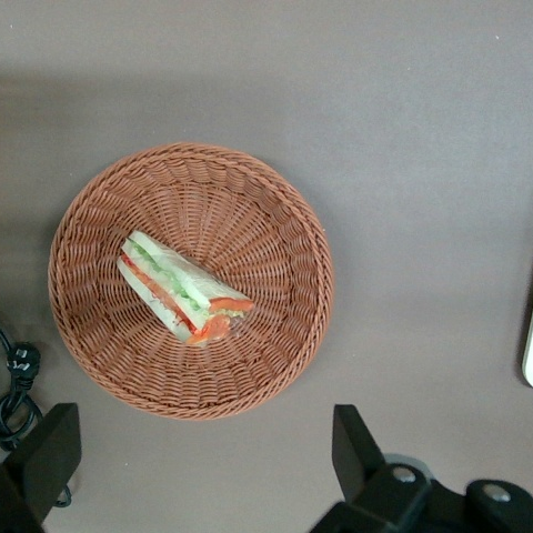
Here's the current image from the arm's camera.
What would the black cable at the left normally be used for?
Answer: Supplying electrical power
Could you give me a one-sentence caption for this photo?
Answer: A sandwich rests in a round woven basket on a plain grey surface.
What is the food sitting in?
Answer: A round brown woven basket
Is the target, the basket at 83,322, left or right of where the fingers are?
Answer: Left.
